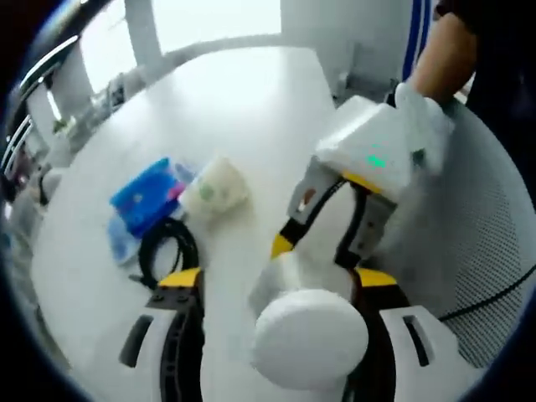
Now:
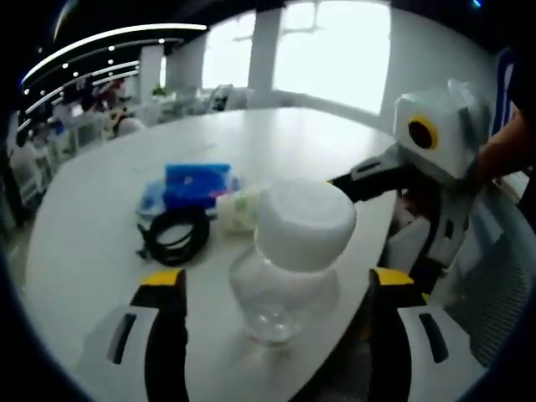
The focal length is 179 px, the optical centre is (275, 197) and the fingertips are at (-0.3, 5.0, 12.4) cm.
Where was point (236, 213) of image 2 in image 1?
[207, 203]
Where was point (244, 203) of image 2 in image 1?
[209, 187]
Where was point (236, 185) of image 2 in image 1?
[184, 171]
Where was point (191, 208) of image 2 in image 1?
[159, 222]
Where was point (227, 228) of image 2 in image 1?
[206, 220]
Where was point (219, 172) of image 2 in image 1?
[160, 171]
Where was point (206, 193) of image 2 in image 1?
[163, 199]
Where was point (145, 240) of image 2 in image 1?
[147, 286]
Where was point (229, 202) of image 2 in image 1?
[192, 196]
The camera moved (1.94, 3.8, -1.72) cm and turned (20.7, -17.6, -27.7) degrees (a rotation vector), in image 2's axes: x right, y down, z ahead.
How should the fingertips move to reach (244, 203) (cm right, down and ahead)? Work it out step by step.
In image 1: (209, 187)
Lens distortion: small
Without the rotation = (209, 187) rotated by (-20.7, 17.6, 27.7) degrees = (261, 234)
Disparity in y = 234 - 203 = 31 px
Pixels from centre = 234 - 197 = 37 px
Depth = (focal length * move down - pixels from centre * move ahead) / disparity = (179 * 3.8 - 37 * (-1.72)) / 31 = (680.2 - (-63.64)) / 31 = 743.84 / 31 = 24.0 cm
Right of the camera = (x - centre x) * depth / focal length = (244 - 275) * 24.0 / 179 = -4.2 cm
Down from the camera = (y - centre y) * depth / focal length = (203 - 197) * 24.0 / 179 = 0.8 cm
Offset = (right, down, depth) - fingertips = (-4.2, 0.8, 24.0) - (-0.3, 5.0, 12.4) = (-3.9, -4.2, 11.6) cm
Between the fingers? no
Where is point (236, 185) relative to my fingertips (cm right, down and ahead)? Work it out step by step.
In image 1: (184, 171)
Lens distortion: too large to triangulate
Estimated depth: about 34.5 cm
Right of the camera = (x - centre x) * depth / focal length = (236 - 275) * 34.5 / 179 = -7.5 cm
Down from the camera = (y - centre y) * depth / focal length = (185 - 197) * 34.5 / 179 = -2.3 cm
Offset = (right, down, depth) - fingertips = (-7.5, -2.3, 34.5) - (-0.3, 5.0, 12.4) = (-7.2, -7.3, 22.1) cm
Between the fingers? no
